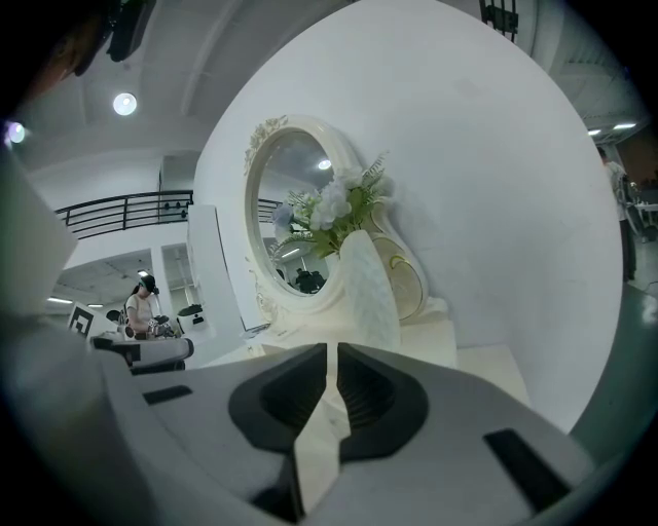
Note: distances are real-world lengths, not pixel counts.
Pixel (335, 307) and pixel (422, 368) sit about 13.6 inches from each other.
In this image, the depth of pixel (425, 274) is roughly 11.3 inches.
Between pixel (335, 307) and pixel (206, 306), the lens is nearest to pixel (335, 307).
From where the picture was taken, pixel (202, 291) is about 40.4 inches away.
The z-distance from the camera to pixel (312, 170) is 16.3 inches.
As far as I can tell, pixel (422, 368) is 2.5 inches from the camera.
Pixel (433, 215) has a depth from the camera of 10.1 inches.
